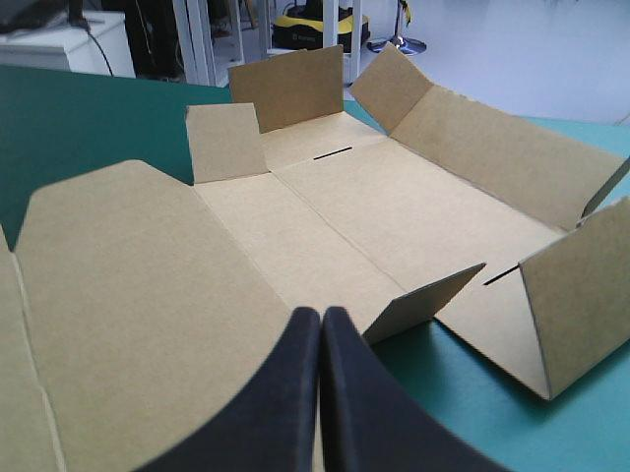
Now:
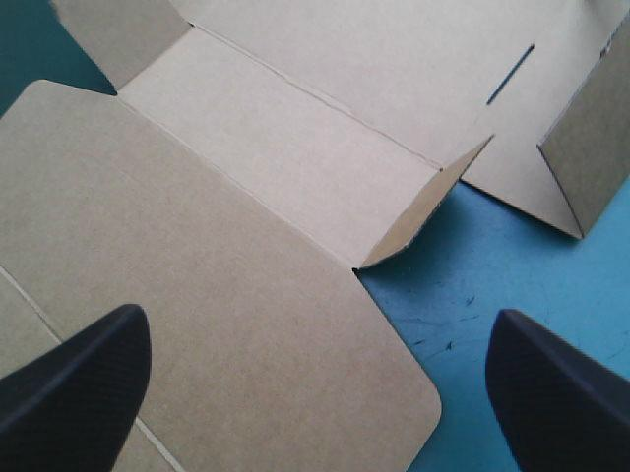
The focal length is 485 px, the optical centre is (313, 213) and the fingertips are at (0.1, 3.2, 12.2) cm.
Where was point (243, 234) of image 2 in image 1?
[245, 303]
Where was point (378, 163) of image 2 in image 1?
[380, 294]
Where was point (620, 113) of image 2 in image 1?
[589, 289]
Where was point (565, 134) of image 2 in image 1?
[542, 268]
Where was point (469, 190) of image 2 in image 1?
[449, 337]
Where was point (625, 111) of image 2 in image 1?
[594, 290]
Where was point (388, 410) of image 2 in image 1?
out of view
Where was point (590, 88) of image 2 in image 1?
[566, 245]
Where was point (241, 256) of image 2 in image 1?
[234, 320]
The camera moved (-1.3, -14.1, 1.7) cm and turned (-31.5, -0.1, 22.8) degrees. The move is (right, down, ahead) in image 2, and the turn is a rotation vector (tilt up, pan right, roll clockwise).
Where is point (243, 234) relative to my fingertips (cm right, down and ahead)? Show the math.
Same point in image 1: (245, 303)
Lens distortion: small
Corrected for the turn = (245, 303) rotated by (31.5, 0.1, -22.8) degrees = (230, 56)
Shift in y = 56 - 234 = -178 px
Pixels from centre = 56 - 213 = -157 px
Depth = (focal length * move down - pixels from centre * move ahead) / shift = (485 * (-14.1) - (-157) * 1.7) / (-178) = (-6838.5 - (-266.9)) / (-178) = -6571.6 / (-178) = 36.9 cm
Right of the camera = (x - centre x) * depth / focal length = (243 - 313) * 36.9 / 485 = -5.3 cm
Down from the camera = (y - centre y) * depth / focal length = (234 - 213) * 36.9 / 485 = 1.6 cm
Offset = (right, down, depth) - fingertips = (-5.3, 1.6, 36.9) - (0.1, 3.2, 12.2) = (-5.4, -1.6, 24.7) cm
Is that point where the fingertips would close? no
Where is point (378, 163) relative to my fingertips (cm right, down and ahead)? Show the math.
Same point in image 1: (380, 294)
Lens distortion: small
Corrected for the turn = (380, 294) rotated by (31.5, 0.1, -22.8) degrees = (358, -12)
Shift in y = -12 - 163 = -175 px
Pixels from centre = -12 - 213 = -225 px
Depth = (focal length * move down - pixels from centre * move ahead) / shift = (485 * (-14.1) - (-225) * 1.7) / (-175) = (-6838.5 - (-382.5)) / (-175) = -6456 / (-175) = 36.9 cm
Right of the camera = (x - centre x) * depth / focal length = (378 - 313) * 36.9 / 485 = 4.9 cm
Down from the camera = (y - centre y) * depth / focal length = (163 - 213) * 36.9 / 485 = -3.8 cm
Offset = (right, down, depth) - fingertips = (4.9, -3.8, 36.9) - (0.1, 3.2, 12.2) = (4.8, -7.0, 24.7) cm
Is that point where the fingertips would close? no
